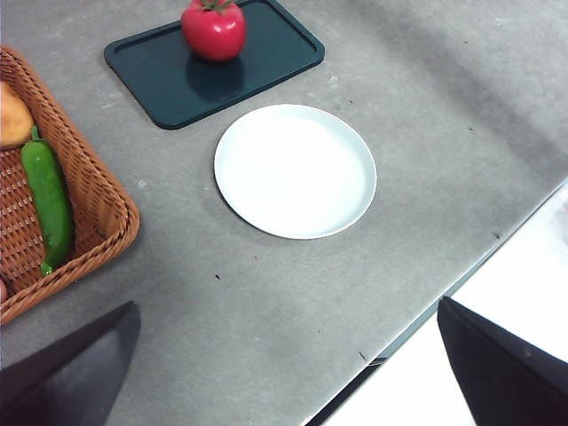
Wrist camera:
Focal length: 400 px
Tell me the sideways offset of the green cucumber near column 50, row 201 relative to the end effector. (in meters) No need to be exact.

0.22 m to the left

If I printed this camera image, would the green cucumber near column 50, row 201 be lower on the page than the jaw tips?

no

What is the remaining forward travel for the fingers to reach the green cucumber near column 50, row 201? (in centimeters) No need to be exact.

25 cm

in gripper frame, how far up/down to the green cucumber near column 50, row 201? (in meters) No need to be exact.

0.05 m down

